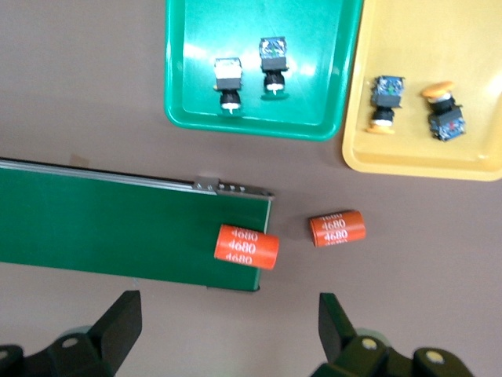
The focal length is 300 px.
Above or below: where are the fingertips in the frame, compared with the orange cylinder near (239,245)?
below

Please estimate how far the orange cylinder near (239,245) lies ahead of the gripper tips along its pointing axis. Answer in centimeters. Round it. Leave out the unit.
25

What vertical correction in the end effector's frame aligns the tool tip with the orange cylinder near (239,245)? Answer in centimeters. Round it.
5 down

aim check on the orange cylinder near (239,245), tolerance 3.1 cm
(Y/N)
N

